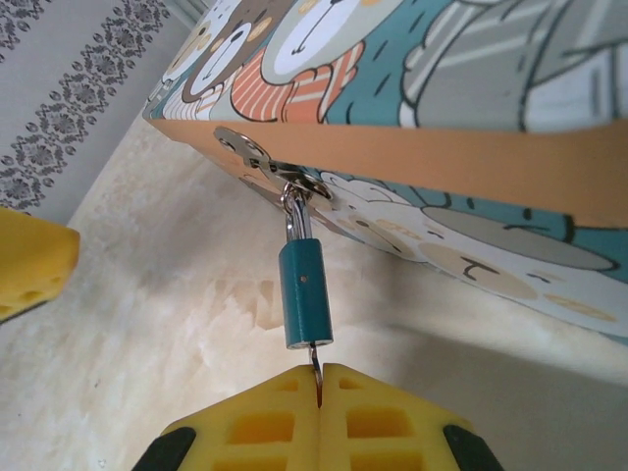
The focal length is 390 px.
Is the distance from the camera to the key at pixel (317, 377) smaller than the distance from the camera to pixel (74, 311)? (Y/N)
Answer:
Y
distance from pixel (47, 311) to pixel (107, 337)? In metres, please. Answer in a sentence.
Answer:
I'd say 0.183 meters.
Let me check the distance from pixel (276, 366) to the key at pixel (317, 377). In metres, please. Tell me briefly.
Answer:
Around 0.062 meters, point to point.
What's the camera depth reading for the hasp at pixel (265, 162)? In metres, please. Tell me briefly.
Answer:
Close to 0.096 meters.
